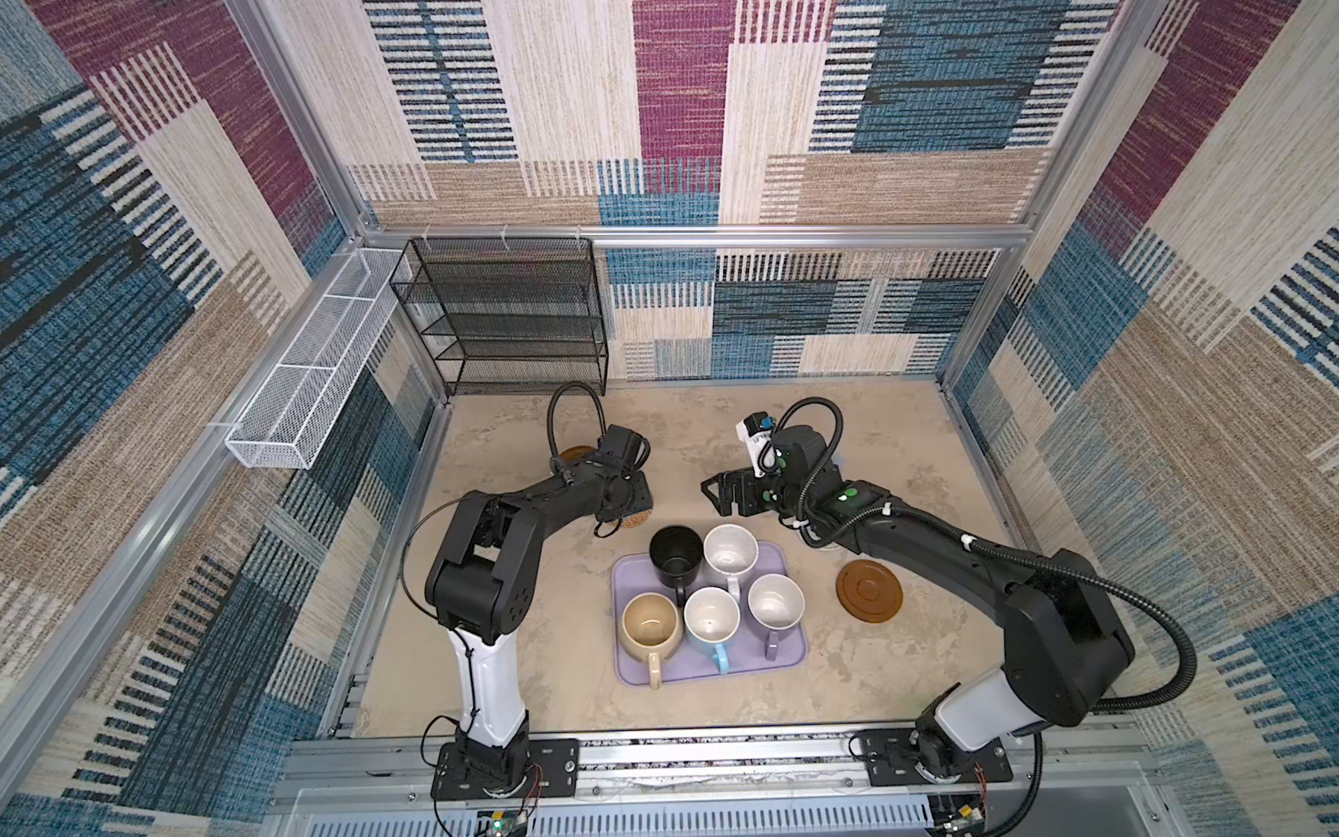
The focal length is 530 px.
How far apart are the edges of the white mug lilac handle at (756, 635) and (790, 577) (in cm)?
10.6
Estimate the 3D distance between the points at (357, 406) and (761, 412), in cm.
71.6
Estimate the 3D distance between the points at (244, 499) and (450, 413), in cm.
52.5
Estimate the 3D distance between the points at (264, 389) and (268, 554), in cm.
23.3
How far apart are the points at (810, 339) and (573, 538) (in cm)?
67.1
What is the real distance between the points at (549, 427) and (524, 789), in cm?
51.4
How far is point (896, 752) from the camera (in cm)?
75.1
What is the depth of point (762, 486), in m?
0.759
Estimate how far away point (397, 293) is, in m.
0.880
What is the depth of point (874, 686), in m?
0.817
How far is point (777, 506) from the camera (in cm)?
73.9
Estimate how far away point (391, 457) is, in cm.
106.1
